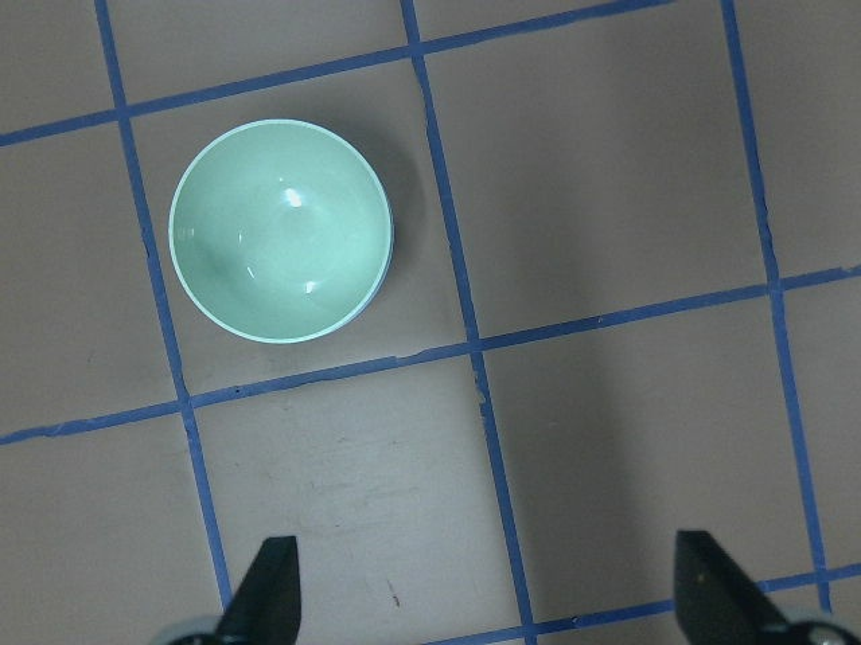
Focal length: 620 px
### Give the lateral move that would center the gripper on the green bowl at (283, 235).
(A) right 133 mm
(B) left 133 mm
(B)

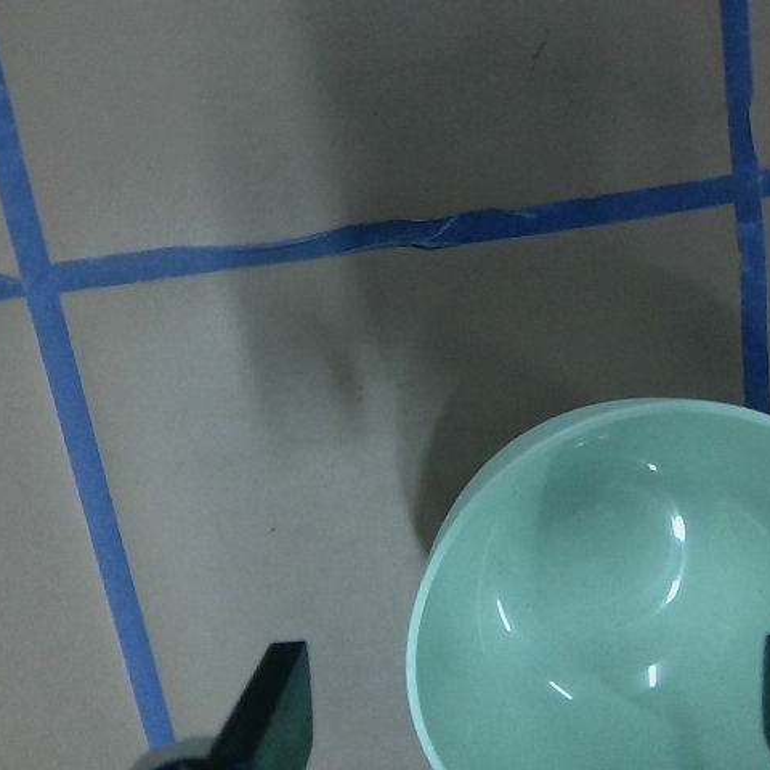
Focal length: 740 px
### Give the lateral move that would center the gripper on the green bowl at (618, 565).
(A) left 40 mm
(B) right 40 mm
(B)

